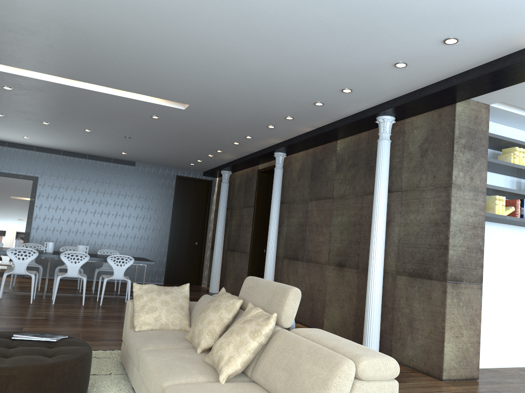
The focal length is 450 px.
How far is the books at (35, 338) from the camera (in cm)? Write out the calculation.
Endpoints: (12, 336), (63, 338)
True size ~ 37.5 cm
Size in pixels = sqrt((63 - 12)**2 + (338 - 336)**2) = 51 px
Distance from the camera = focal length * true size / size in pixels = 450 * 37.5 / 51 = 330.9 cm
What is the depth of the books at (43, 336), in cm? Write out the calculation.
Endpoints: (13, 334), (67, 337)
True size ~ 40.0 cm
Size in pixels = sqrt((67 - 13)**2 + (337 - 334)**2) = 54 px
Distance from the camera = focal length * true size / size in pixels = 450 * 40.0 / 54 = 333.3 cm
